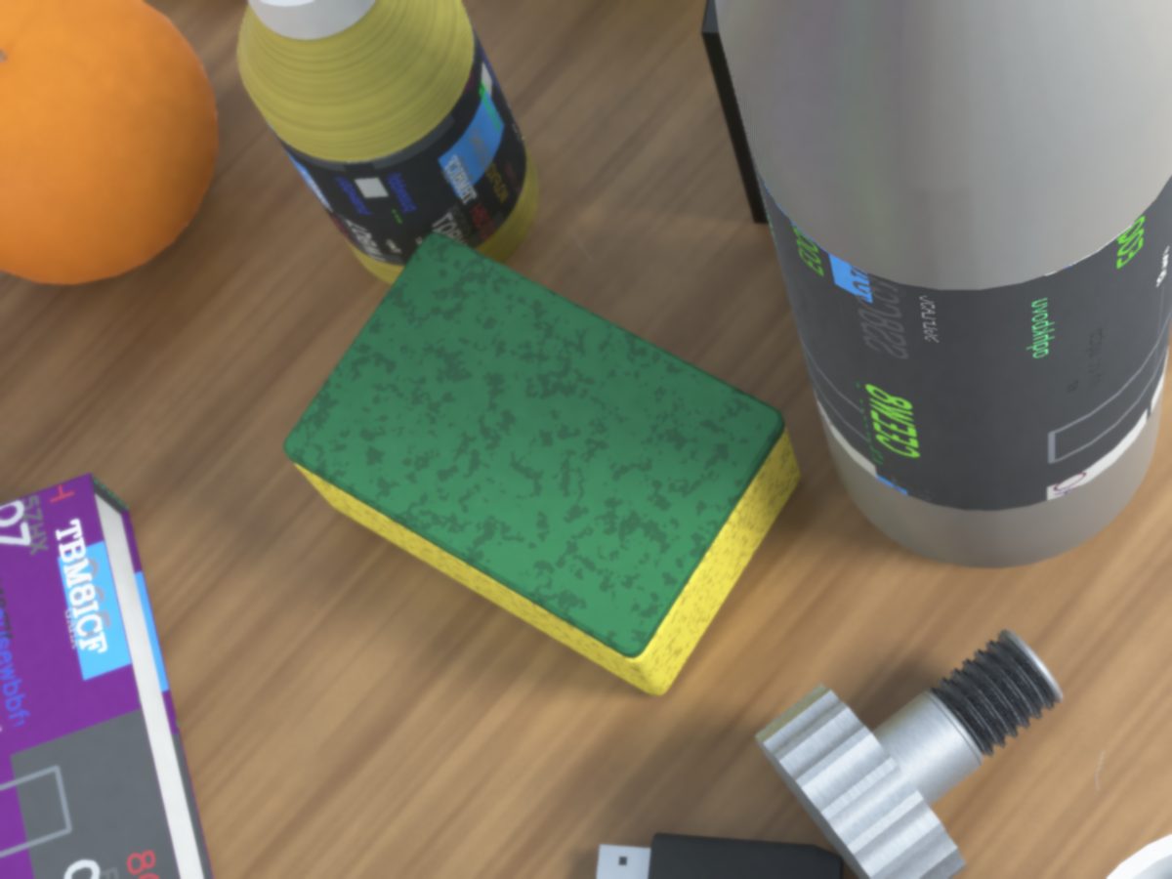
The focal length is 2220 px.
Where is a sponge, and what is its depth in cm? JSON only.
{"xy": [548, 459], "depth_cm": 48.9}
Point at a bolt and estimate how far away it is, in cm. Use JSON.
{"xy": [905, 759], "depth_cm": 45.5}
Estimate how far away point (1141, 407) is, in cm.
45.1
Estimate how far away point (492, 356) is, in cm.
50.1
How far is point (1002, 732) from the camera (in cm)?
46.2
